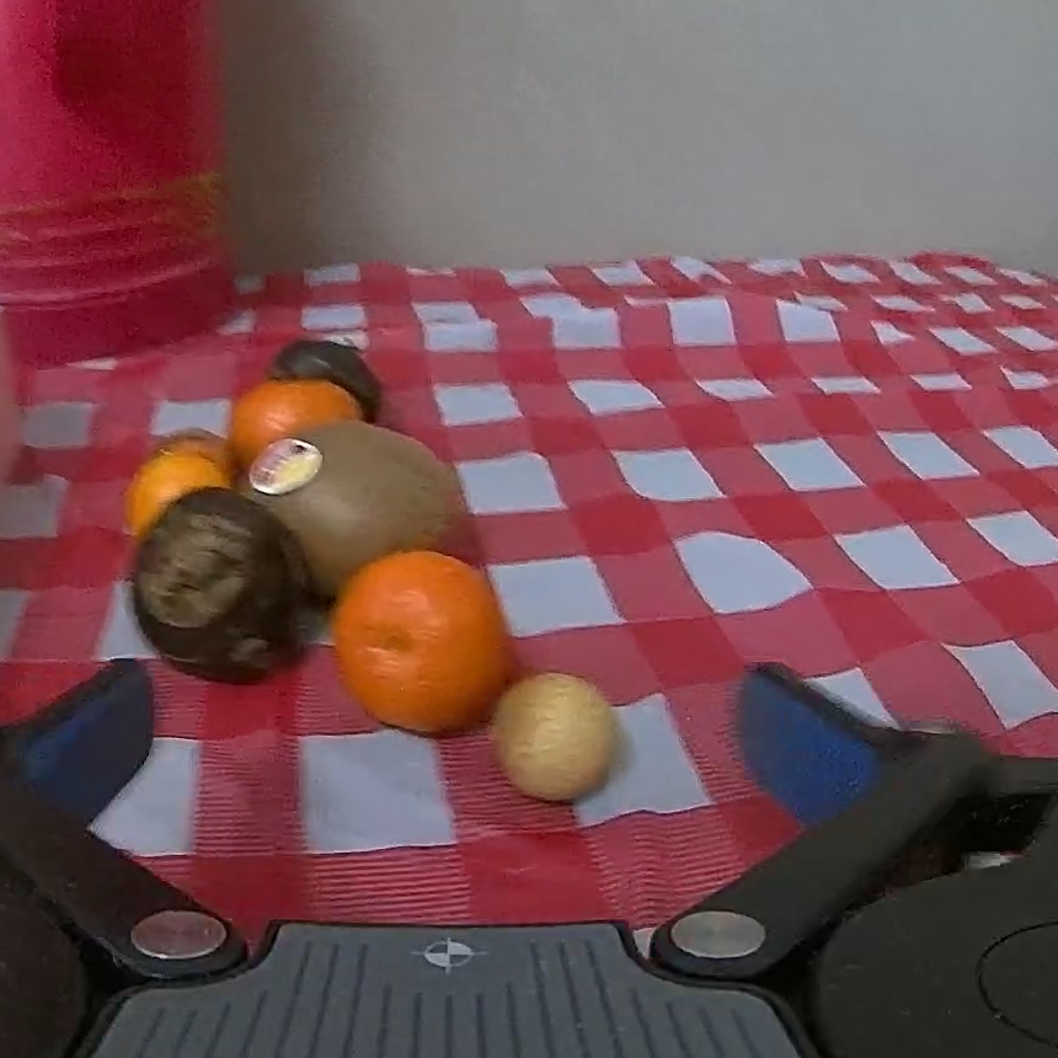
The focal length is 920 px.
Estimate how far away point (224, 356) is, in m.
0.398
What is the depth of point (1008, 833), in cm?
7.9
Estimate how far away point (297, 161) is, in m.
0.523
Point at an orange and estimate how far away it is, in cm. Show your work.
Location: (418, 629)
Endpoints: (400, 552), (441, 734)
Size in pixels = sqrt((441 - 400)^2 + (734 - 552)^2) = 187 px
True size ≈ 4.1 cm
Depth = focal length * true size / size in pixels = 920 * 4.1 / 187 = 20.2 cm
